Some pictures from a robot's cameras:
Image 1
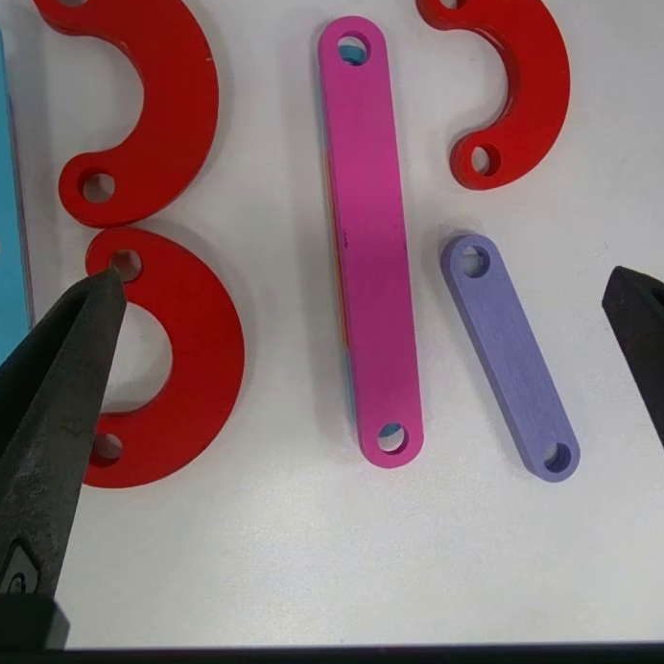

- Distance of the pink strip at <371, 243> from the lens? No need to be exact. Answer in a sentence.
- The camera is 7 inches from the pink strip at <371, 243>.
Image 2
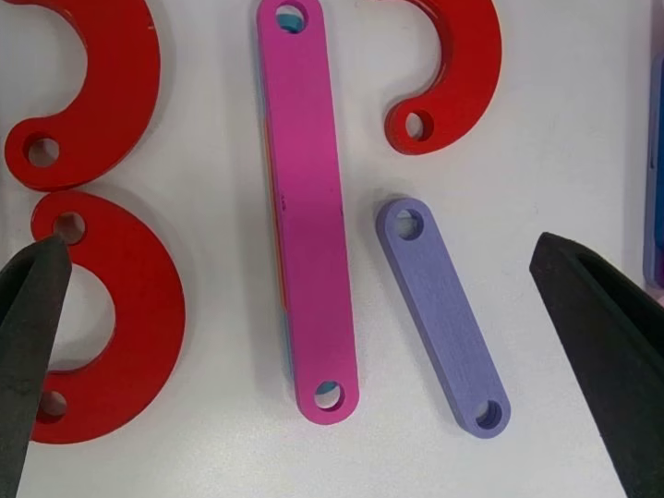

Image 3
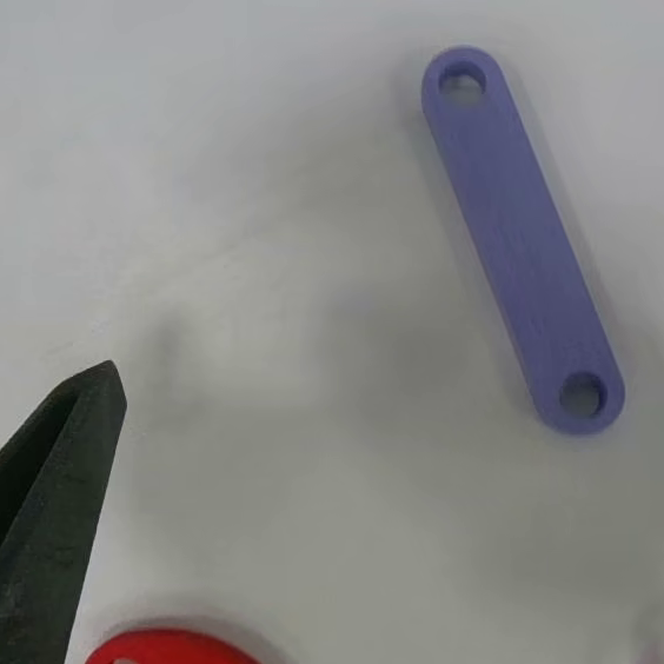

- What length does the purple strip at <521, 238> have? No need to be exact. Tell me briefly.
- close to 3 inches
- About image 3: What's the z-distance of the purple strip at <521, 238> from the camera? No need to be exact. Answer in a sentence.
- It's roughly 6 inches from the lens.
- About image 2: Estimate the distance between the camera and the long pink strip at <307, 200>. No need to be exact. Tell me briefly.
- 7 inches, roughly.
